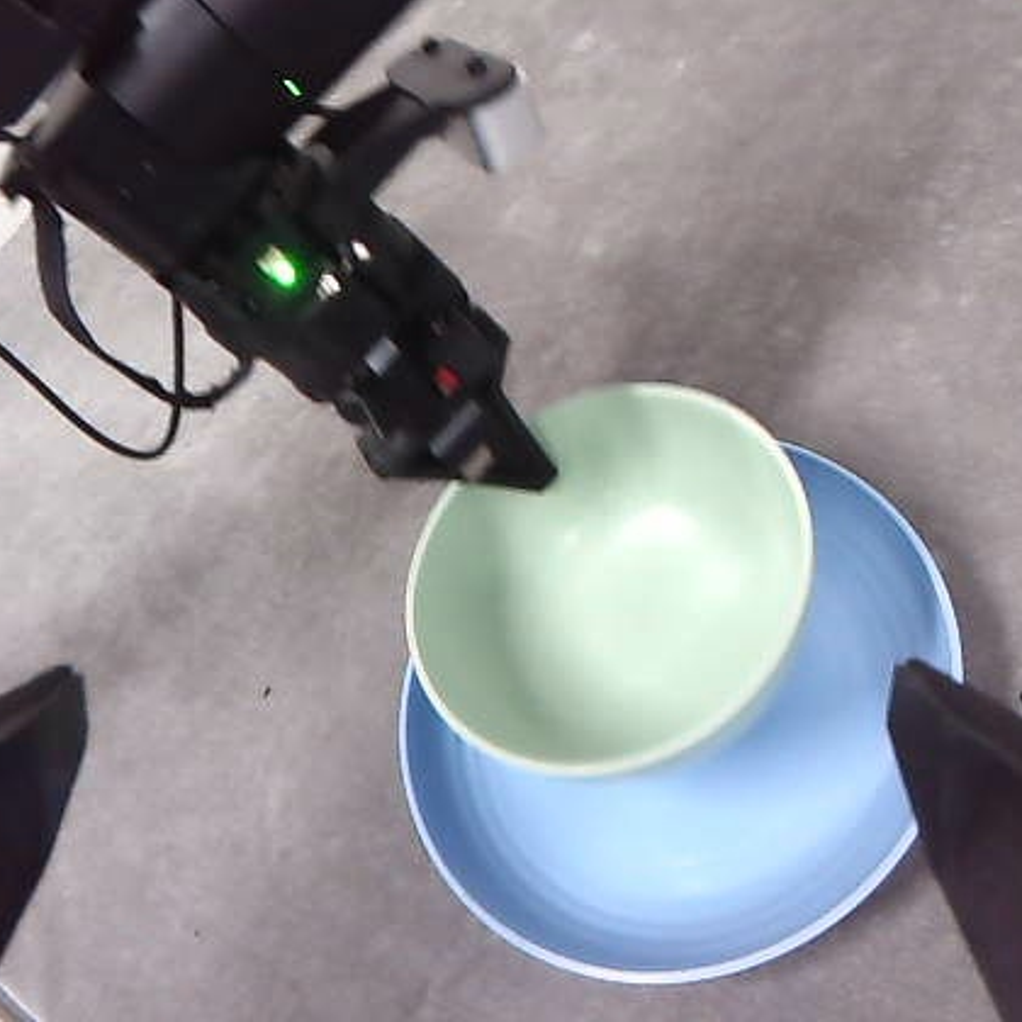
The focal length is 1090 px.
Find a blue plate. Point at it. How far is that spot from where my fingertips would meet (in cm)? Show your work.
Where the fingertips would meet: pixel (495, 698), depth ≈ 12.3 cm
Blue plate: pixel (692, 869), depth ≈ 35.9 cm
Forward = object depth - fingertip depth = 35.9 - 12.3 = 23.6 cm
Right of the fingertips ≈ 6.6 cm
Down from the fingertips ≈ 11.2 cm
Distance = √(forward² + right² + down²) = √(23.6² + 6.6² + 11.2²) = 26.9 cm
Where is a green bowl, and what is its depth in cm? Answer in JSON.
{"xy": [604, 621], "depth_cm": 39.6}
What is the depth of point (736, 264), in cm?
51.0
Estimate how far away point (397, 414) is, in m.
0.342
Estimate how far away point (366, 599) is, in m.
0.488
